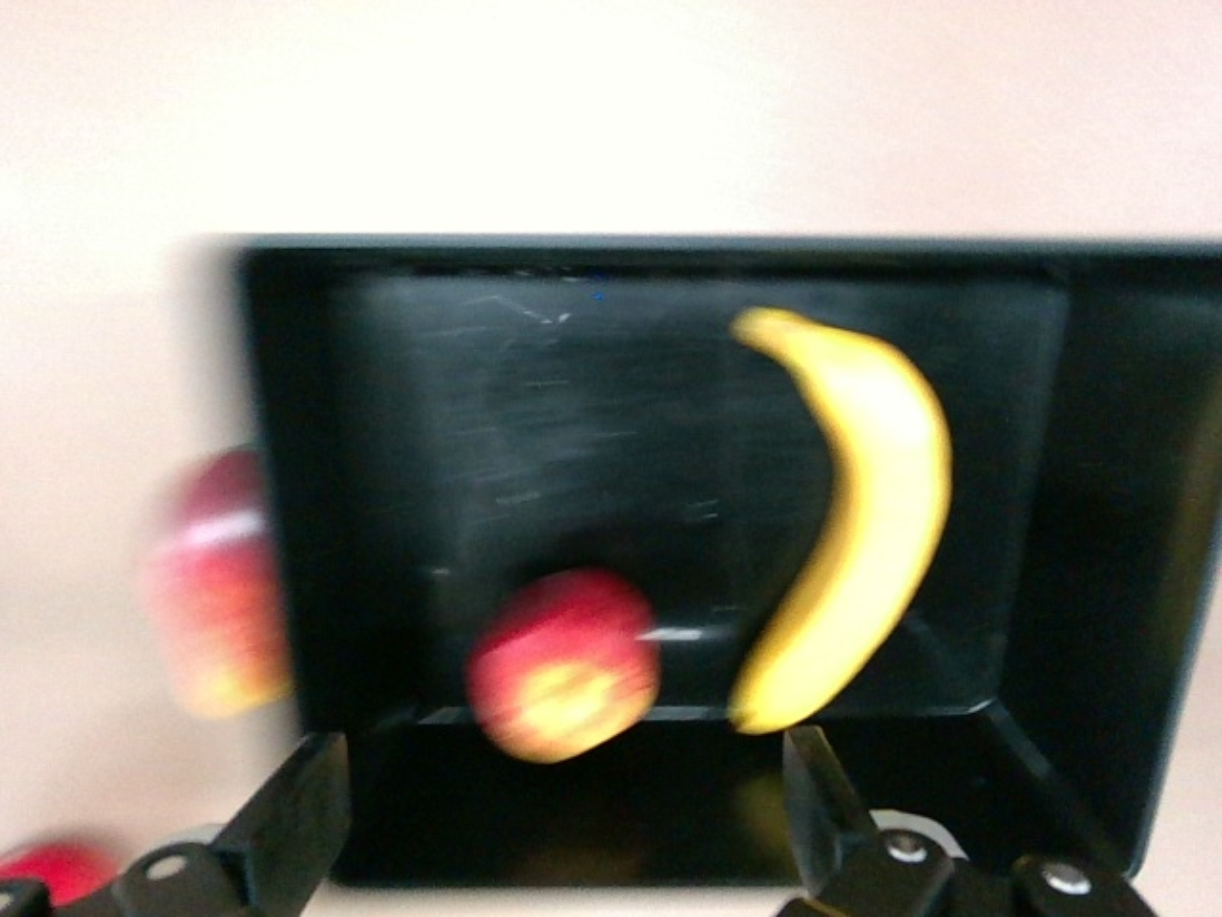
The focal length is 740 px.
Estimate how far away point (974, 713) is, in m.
0.38
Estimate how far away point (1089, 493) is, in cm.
30.8
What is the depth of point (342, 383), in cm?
31.0
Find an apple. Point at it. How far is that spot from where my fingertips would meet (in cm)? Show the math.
Where the fingertips would meet: at (570, 746), depth ~ 16.4 cm
Apple: at (564, 665), depth ~ 29.4 cm
Ahead = object depth - fingertip depth = 29.4 - 16.4 = 13.0 cm
Right of the fingertips ~ -1.1 cm
Down from the fingertips ~ 1.7 cm
Straight-line distance = sqrt(ahead**2 + right**2 + down**2) = sqrt(13.0**2 + (-1.1)**2 + 1.7**2) = 13.2 cm
